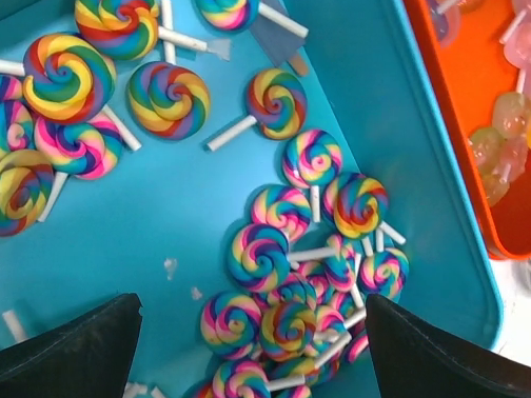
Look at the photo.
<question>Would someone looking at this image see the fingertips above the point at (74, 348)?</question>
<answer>Yes.</answer>
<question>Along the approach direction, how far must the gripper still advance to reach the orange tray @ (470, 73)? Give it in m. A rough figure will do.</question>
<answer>0.11 m.</answer>
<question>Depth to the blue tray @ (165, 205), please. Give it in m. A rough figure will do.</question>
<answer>0.15 m.</answer>
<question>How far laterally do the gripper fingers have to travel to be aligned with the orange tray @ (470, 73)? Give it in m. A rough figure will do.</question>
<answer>Right: 0.11 m.</answer>
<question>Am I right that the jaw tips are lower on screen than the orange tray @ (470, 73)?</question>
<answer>Yes.</answer>
